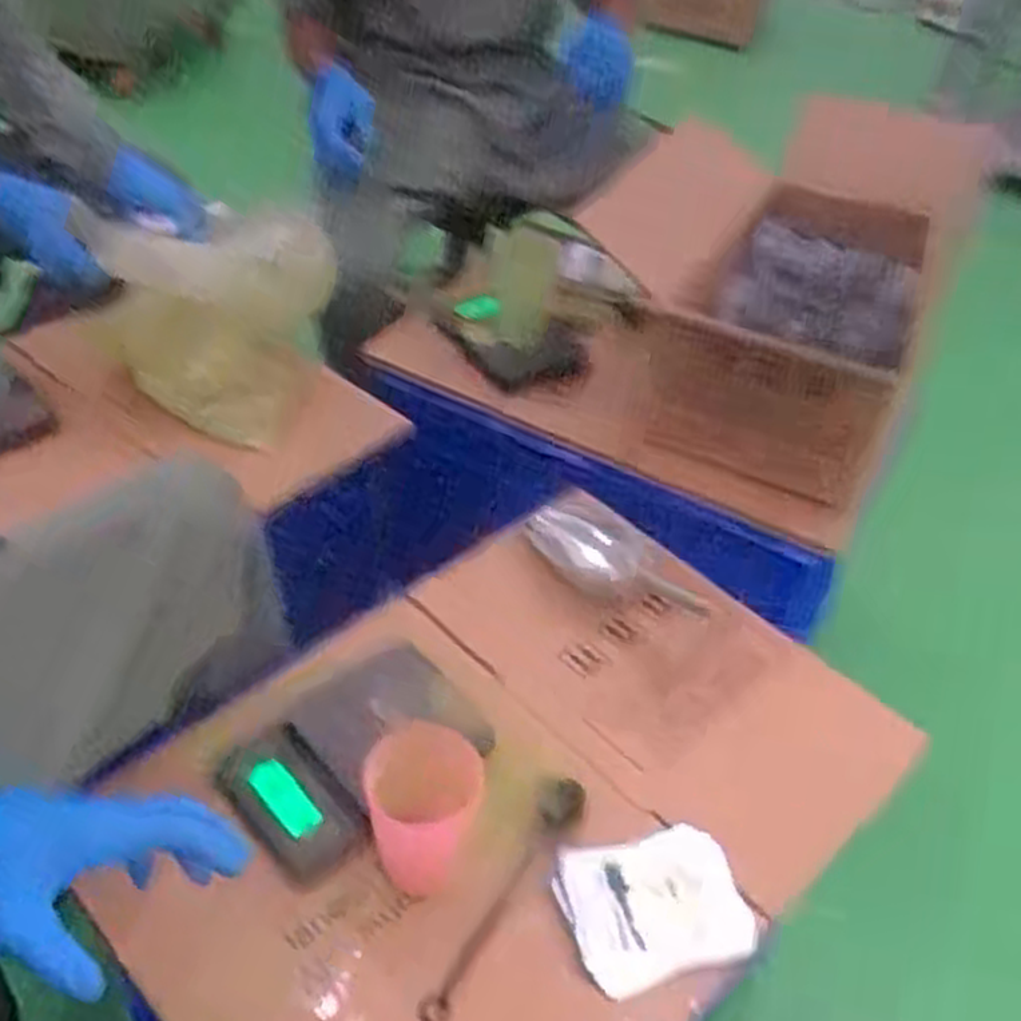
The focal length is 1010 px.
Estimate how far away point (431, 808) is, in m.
0.69
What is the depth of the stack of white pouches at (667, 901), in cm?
74.5
